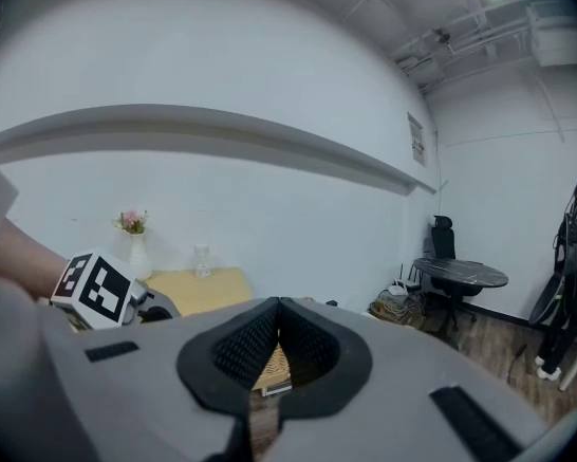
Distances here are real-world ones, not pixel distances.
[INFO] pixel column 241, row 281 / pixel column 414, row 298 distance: 156 cm
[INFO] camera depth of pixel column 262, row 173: 82 cm
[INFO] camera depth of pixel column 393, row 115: 110 cm
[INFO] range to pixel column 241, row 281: 67 cm
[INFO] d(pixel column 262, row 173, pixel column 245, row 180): 10 cm
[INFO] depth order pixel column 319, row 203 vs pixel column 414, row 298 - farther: pixel column 414, row 298
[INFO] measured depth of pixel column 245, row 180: 79 cm
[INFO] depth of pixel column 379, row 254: 137 cm
